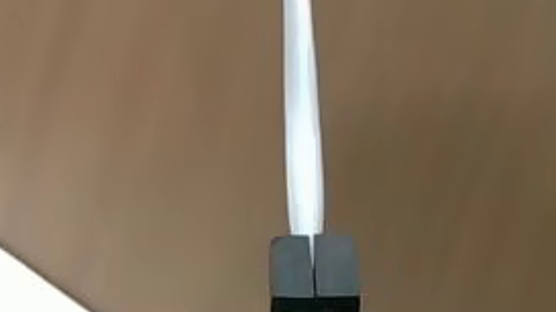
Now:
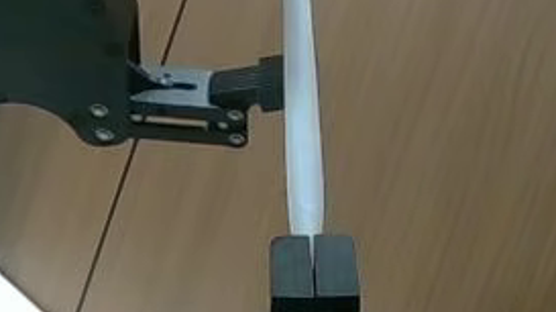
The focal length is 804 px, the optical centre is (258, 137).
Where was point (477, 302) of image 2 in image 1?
[335, 115]
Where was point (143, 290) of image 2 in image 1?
out of view
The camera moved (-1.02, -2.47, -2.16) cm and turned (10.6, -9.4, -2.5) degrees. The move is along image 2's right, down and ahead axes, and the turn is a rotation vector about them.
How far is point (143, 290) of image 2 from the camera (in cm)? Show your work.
In image 1: out of view, so can't triangulate
Depth by eye ≈ 85.3 cm
